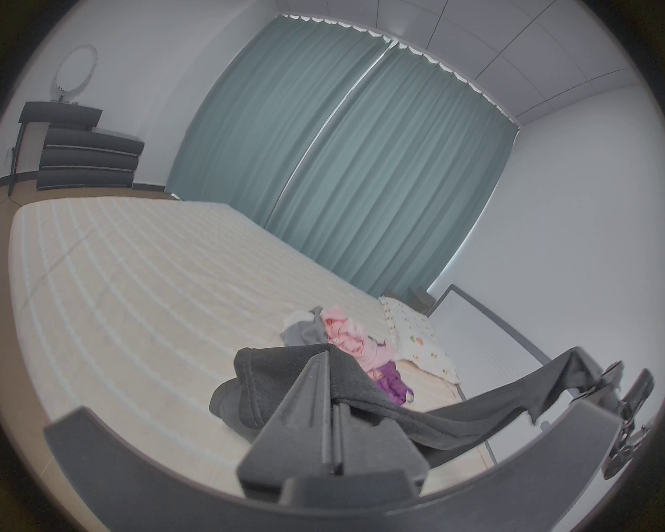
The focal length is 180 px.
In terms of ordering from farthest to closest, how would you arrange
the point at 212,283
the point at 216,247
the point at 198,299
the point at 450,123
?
1. the point at 450,123
2. the point at 216,247
3. the point at 212,283
4. the point at 198,299

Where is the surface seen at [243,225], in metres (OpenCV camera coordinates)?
(-0.620, -0.283, 1.167)

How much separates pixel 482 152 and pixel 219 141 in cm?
274.7

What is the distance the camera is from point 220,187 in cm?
162.8

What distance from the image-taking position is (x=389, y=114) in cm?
129.5

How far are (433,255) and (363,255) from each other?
2.282ft

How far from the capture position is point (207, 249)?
664mm

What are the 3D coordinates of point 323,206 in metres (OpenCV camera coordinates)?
(-0.075, -0.535, 1.573)

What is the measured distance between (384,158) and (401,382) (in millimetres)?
1634

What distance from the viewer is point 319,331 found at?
1.680ft

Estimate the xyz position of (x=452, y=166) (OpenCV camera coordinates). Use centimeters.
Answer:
(113.3, -93.6, 134.9)

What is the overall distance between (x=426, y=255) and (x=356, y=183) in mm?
940

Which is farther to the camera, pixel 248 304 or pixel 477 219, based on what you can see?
pixel 477 219

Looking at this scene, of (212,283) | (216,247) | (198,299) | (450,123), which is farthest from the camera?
(450,123)

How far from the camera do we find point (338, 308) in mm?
573

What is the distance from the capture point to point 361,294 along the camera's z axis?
1299mm

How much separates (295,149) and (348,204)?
0.72 metres

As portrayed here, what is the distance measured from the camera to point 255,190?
62.84 inches

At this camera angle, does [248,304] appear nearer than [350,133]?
Yes

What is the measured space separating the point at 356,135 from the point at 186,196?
79.33 inches

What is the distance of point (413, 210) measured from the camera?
1498mm

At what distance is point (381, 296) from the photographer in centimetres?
176.5

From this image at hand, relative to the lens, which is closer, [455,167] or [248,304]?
[248,304]
